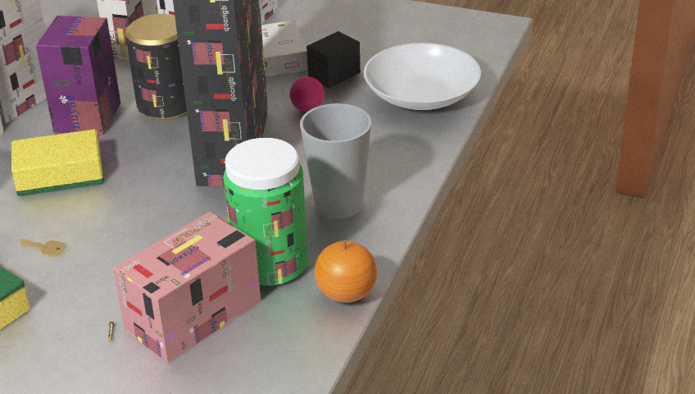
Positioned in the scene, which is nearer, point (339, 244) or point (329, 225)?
point (339, 244)

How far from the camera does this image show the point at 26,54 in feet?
4.896

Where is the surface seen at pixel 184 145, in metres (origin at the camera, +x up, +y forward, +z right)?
(0.061, 1.450, -0.193)

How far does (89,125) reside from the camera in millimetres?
1467

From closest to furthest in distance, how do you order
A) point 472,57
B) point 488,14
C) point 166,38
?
1. point 166,38
2. point 472,57
3. point 488,14

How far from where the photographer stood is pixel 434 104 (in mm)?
1458

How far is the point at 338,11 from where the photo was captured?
171.3 centimetres

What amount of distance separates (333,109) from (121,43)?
418 millimetres

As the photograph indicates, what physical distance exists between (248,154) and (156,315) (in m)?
0.182

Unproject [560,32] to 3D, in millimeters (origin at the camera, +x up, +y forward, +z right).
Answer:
(393, 2929, 511)

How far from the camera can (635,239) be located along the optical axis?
2.285 metres

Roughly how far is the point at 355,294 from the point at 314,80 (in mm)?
382

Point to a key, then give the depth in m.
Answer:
[47,248], 1.295 m

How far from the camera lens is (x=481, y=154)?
99.35 inches

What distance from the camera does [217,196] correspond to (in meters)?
1.366

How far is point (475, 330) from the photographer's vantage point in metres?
2.097

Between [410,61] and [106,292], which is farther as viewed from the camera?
[410,61]

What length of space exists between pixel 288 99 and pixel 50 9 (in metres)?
0.435

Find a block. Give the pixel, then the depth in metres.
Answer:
(333,59), 1.527 metres
